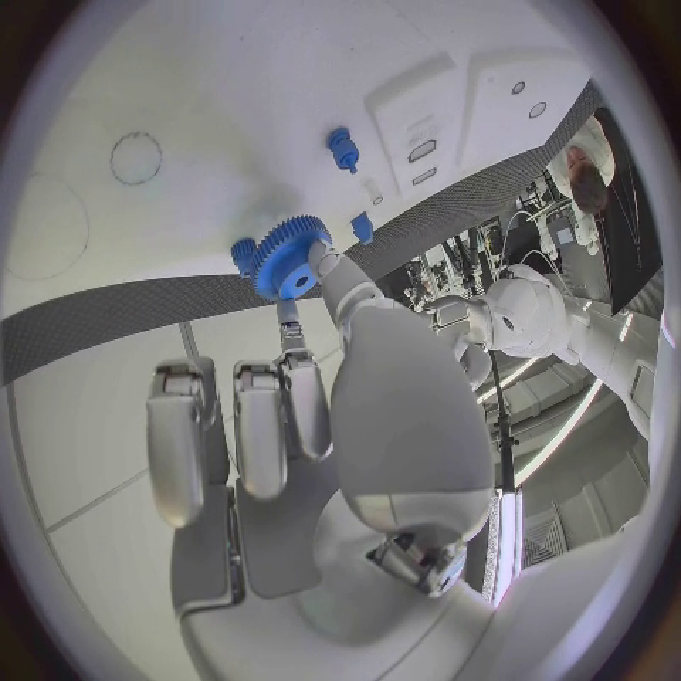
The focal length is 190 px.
1. Let me know whether the point at column 254, row 207 is farther from the camera than 6 in.
no
2. At which pixel can you see a blue peg, and how far away, in inches?
column 341, row 149, 3 in
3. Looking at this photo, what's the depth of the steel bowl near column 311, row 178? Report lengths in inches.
not in view
